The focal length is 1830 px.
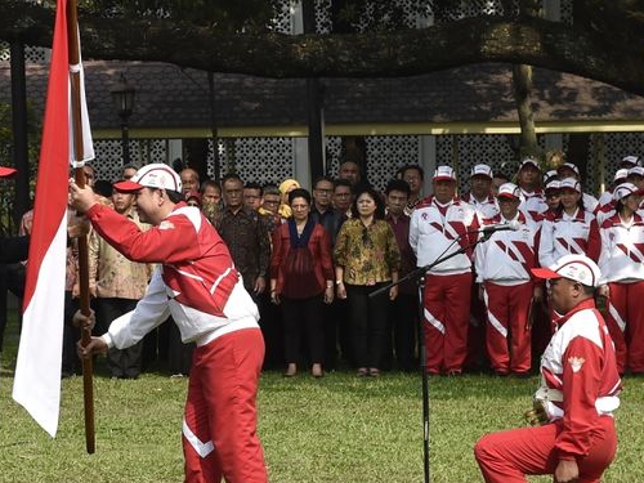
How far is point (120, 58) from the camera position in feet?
67.3

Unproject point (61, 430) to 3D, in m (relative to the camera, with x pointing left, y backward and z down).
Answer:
(2.09, -14.69, 1.52)

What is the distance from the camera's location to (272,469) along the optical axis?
1255 centimetres

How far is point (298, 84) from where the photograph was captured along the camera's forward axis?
3537 centimetres

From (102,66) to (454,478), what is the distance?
2712cm

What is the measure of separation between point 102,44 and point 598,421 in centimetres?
1192

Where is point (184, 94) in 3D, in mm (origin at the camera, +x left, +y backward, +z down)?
(2645, -35359, -2831)

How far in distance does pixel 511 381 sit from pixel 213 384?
898 centimetres

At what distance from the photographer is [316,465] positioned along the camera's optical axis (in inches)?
499

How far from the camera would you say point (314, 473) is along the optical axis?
12354 millimetres

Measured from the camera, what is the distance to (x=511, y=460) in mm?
9487

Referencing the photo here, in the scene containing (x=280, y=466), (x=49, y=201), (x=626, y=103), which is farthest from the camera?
(x=626, y=103)

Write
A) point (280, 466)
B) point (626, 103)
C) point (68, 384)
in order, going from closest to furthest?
point (280, 466), point (68, 384), point (626, 103)

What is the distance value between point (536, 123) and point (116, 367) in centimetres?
1626

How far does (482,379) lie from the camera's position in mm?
18246

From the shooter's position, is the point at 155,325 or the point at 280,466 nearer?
the point at 155,325

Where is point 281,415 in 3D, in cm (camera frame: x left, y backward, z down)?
(34, -1539, 146)

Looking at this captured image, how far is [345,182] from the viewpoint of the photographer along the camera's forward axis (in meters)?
19.8

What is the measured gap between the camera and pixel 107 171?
4043 cm

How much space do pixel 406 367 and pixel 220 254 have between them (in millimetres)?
9648

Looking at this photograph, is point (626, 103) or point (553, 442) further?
point (626, 103)

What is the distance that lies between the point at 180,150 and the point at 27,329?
3053 centimetres

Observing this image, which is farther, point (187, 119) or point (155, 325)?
point (187, 119)
